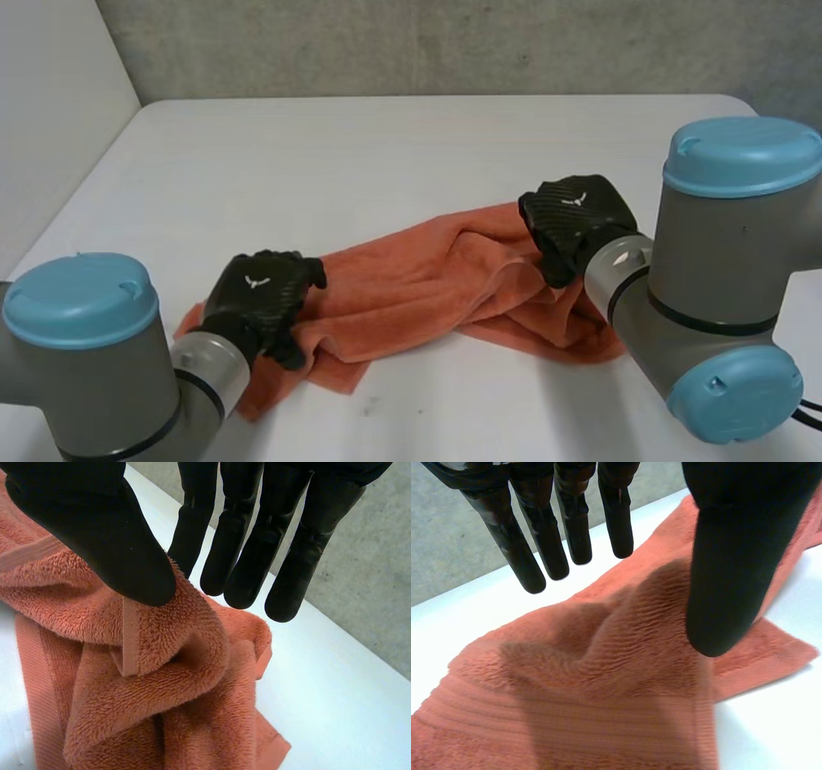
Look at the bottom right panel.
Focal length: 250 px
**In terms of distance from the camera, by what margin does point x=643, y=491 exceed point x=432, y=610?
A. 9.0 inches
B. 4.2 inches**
A

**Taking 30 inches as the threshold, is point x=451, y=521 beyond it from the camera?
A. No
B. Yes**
A

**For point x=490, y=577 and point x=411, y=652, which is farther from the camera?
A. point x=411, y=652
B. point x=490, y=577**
B

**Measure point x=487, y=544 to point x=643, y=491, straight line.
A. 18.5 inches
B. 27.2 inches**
A

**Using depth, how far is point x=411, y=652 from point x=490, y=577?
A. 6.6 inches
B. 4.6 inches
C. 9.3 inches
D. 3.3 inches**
C

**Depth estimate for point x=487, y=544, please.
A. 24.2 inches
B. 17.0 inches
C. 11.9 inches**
A

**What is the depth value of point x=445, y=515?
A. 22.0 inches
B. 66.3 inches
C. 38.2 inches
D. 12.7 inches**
A

